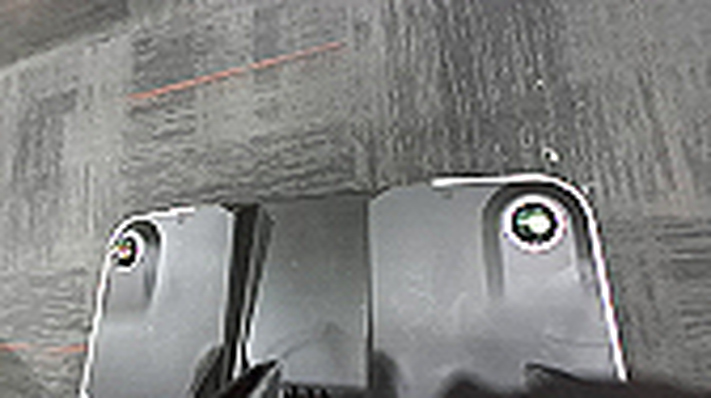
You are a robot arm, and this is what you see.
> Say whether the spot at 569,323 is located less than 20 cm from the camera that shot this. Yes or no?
no
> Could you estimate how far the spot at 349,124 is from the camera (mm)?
about 759 mm
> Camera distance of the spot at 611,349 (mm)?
about 325 mm
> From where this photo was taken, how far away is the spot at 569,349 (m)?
about 0.337 m
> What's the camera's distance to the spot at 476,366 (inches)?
about 14.2 in
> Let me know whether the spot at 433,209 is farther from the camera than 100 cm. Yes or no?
no
